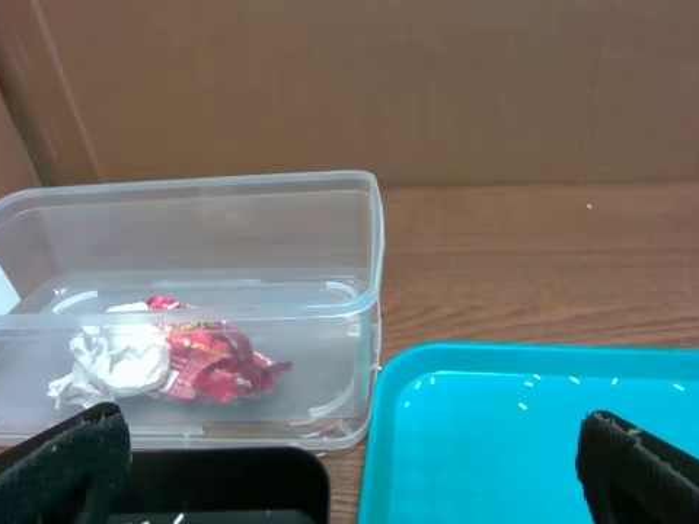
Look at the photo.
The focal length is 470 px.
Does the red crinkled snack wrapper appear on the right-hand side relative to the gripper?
no
